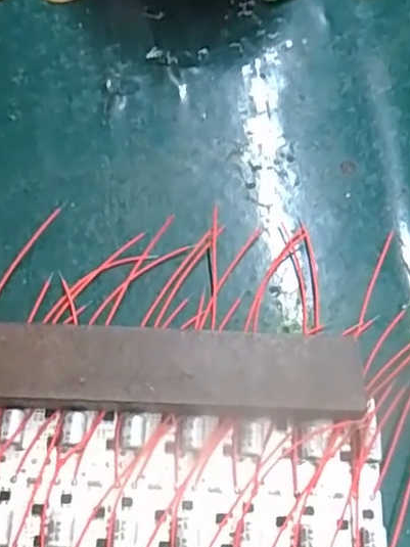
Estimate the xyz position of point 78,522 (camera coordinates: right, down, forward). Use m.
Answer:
(-0.052, 0.102, 0.255)

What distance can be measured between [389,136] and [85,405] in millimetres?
212

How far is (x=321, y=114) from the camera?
1.140 feet

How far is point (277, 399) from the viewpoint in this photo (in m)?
0.266

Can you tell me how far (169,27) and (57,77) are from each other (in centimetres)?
7.0

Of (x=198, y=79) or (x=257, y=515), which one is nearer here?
(x=257, y=515)

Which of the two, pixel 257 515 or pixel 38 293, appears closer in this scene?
pixel 257 515

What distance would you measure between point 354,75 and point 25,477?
27.1 centimetres

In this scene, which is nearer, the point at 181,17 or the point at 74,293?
the point at 74,293

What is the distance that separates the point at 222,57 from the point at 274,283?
13.9cm

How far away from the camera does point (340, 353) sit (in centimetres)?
27.3

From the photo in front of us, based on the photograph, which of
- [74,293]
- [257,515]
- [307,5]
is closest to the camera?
[257,515]

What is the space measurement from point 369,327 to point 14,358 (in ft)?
0.532

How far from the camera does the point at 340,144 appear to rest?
1.116 feet

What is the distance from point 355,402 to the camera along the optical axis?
0.872ft

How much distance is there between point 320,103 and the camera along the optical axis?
0.350 m

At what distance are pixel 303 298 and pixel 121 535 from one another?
13.5cm

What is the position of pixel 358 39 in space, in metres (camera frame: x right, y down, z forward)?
(0.088, -0.135, 0.369)

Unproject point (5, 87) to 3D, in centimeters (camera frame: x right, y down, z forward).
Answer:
(-11.0, -10.2, 35.1)

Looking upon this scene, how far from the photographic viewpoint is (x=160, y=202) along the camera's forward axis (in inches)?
12.65

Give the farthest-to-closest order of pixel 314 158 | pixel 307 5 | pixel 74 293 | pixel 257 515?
pixel 307 5
pixel 314 158
pixel 74 293
pixel 257 515

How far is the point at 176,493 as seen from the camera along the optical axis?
263mm

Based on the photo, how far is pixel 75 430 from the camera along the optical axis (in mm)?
263
